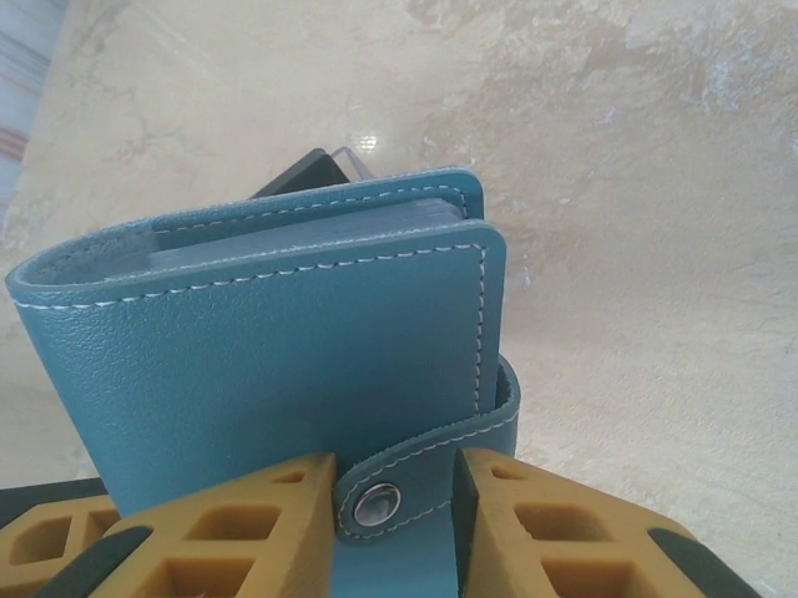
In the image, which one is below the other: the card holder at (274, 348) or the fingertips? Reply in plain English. The fingertips appear below the card holder at (274, 348) in the image.
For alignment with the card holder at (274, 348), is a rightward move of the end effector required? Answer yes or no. no
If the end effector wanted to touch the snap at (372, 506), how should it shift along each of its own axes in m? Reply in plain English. Shift 0.005m to the left, 0.001m down and 0.007m back.
